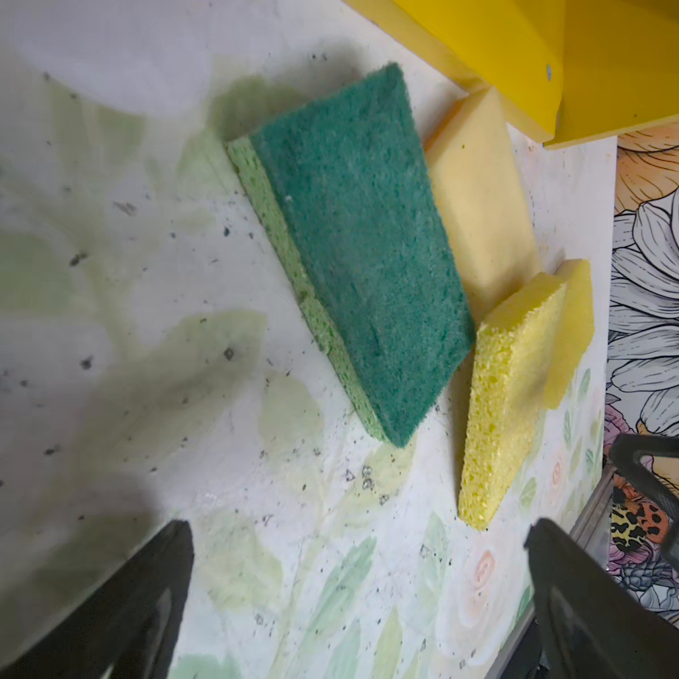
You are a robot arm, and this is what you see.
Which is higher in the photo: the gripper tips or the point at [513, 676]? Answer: The gripper tips are higher in the photo.
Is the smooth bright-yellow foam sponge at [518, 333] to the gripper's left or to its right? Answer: Right, that's it.
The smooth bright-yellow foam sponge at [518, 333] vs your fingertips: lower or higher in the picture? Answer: In the picture, the smooth bright-yellow foam sponge at [518, 333] appears higher than the fingertips.
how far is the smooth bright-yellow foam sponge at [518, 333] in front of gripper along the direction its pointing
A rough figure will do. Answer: Something like 0.09 meters.
